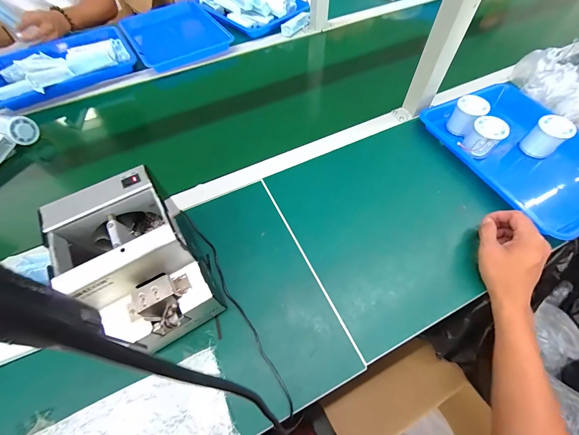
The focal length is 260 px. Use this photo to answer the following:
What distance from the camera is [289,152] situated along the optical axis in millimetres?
533

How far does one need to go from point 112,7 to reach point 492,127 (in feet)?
4.204

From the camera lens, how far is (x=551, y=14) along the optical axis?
1.550 meters

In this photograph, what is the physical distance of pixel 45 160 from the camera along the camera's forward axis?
2.019 ft

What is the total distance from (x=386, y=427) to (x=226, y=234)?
1.863ft

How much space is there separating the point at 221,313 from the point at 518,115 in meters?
0.738

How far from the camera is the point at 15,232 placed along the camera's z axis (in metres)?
0.677

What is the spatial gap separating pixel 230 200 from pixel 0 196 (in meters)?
0.518

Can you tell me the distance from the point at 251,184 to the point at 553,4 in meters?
2.239

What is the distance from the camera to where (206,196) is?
48.3 cm

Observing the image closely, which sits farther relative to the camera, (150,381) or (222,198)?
(222,198)

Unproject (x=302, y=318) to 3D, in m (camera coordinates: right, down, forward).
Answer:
(0.019, 0.143, 0.371)

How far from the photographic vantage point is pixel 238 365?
13.62 inches

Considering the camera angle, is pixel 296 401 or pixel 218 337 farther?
pixel 218 337

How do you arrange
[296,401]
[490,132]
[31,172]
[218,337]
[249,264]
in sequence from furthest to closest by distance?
[31,172]
[490,132]
[249,264]
[218,337]
[296,401]

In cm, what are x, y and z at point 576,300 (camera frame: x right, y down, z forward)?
(67.8, 19.4, 61.7)

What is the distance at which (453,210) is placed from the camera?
458 mm

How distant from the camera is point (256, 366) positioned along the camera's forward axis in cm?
34.5

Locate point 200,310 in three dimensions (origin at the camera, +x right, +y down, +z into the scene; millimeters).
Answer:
(-111, 116, 327)

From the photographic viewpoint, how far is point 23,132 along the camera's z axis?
1.772ft

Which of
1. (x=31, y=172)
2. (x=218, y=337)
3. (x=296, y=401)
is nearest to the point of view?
(x=296, y=401)

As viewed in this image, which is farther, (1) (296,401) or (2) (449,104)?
(2) (449,104)

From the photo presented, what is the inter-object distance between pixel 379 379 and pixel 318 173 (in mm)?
537
